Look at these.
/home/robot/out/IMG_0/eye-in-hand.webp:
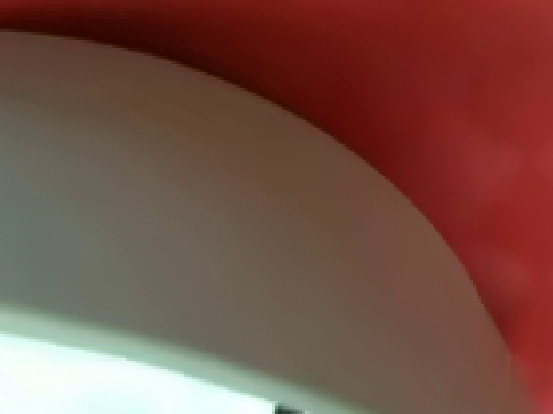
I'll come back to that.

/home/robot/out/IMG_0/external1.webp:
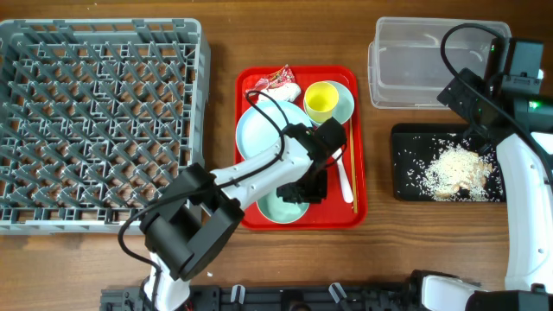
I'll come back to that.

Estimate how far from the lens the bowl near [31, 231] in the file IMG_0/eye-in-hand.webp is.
It's roughly 0.062 metres from the lens.
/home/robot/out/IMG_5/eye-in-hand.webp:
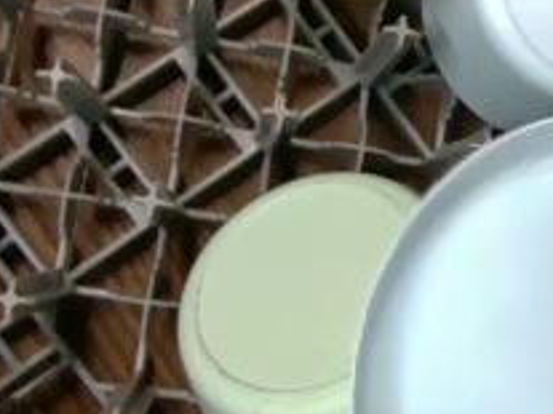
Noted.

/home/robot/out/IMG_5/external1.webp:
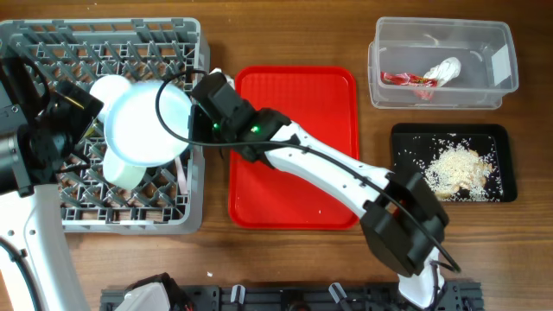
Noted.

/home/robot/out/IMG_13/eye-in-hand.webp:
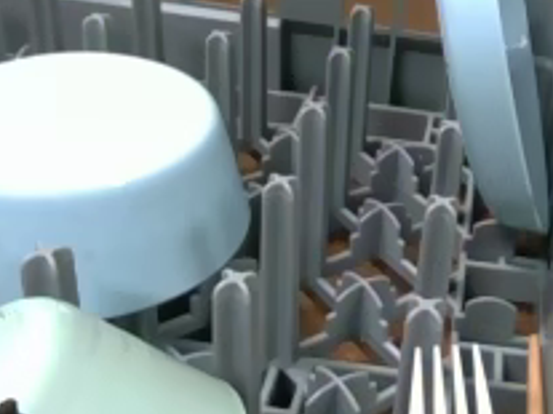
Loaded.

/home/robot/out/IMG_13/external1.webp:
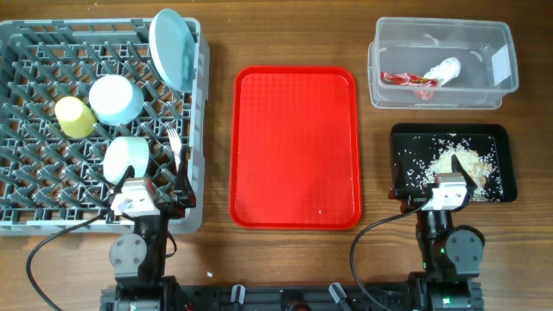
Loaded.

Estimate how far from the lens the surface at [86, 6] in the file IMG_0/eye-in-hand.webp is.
I'd estimate 0.088 metres.
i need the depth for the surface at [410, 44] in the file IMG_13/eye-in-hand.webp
Its depth is about 0.471 metres.
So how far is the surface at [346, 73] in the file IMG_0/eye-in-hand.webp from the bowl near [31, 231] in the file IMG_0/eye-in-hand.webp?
Somewhere around 0.039 metres.
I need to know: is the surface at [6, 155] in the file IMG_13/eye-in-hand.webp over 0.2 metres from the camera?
Yep
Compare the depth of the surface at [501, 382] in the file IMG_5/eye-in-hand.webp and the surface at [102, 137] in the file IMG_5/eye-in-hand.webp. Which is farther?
It's the surface at [102, 137] in the file IMG_5/eye-in-hand.webp.
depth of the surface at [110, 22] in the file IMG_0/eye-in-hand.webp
0.089 metres.
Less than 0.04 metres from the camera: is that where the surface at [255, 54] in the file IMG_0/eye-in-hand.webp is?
Nope
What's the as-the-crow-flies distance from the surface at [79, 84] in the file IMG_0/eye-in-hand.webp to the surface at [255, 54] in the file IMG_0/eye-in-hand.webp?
Around 0.018 metres.
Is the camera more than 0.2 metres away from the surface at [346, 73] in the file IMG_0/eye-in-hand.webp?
Nope
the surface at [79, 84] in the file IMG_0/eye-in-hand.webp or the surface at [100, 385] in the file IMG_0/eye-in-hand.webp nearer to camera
The nearer one is the surface at [79, 84] in the file IMG_0/eye-in-hand.webp.
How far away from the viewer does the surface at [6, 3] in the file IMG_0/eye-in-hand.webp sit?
The surface at [6, 3] in the file IMG_0/eye-in-hand.webp sits about 0.089 metres away.
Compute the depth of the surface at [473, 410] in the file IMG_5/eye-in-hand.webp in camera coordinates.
Roughly 0.224 metres.
